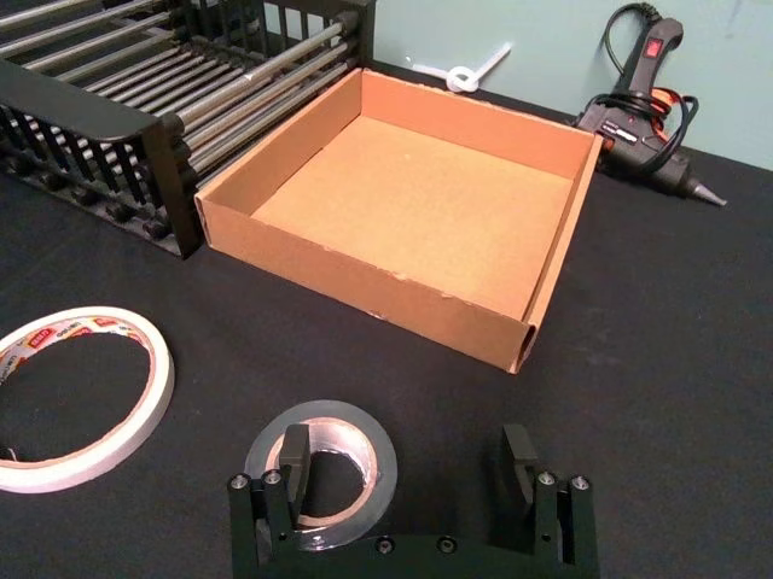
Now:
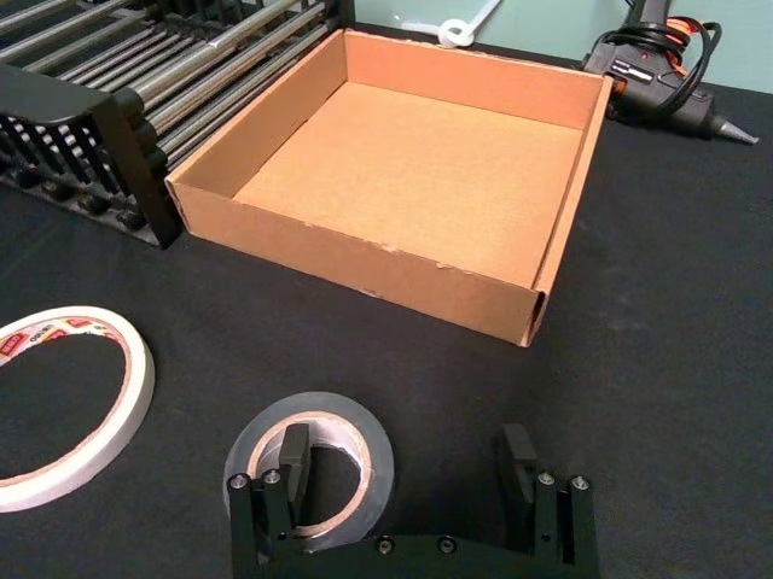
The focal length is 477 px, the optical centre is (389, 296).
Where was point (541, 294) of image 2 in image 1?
[532, 328]
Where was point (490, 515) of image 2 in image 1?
[478, 521]
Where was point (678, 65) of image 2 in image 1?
[660, 131]
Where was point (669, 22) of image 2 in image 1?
[654, 92]
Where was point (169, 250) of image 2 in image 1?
[189, 260]
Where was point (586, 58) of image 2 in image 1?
[580, 116]
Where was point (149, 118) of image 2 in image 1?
[186, 139]
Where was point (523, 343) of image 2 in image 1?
[512, 370]
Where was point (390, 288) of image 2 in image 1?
[396, 312]
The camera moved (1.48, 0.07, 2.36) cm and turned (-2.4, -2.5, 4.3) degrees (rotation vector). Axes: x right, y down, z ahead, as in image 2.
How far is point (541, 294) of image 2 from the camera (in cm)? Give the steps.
Match in image 1: (532, 328)
Lens distortion: small
Without the rotation = (532, 328) rotated by (2.4, 2.5, -4.3) degrees = (556, 297)
Disparity in x = 556 - 541 = 15 px
Pixels from centre = 556 - 389 = 167 px
Depth = (focal length · move right - pixels from centre · move ahead) / disparity = (477 · 1.48 - 167 · 2.36) / 15 = (705.96 - 394.12) / 15 = 311.84 / 15 = 20.8 cm
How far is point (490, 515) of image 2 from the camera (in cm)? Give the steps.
Match in image 1: (478, 521)
Lens distortion: small
Without the rotation = (478, 521) rotated by (2.4, 2.5, -4.3) degrees = (514, 491)
Disparity in x = 514 - 490 = 24 px
Pixels from centre = 514 - 389 = 125 px
Depth = (focal length · move right - pixels from centre · move ahead) / disparity = (477 · 1.48 - 125 · 2.36) / 24 = (705.96 - 295) / 24 = 410.96 / 24 = 17.1 cm
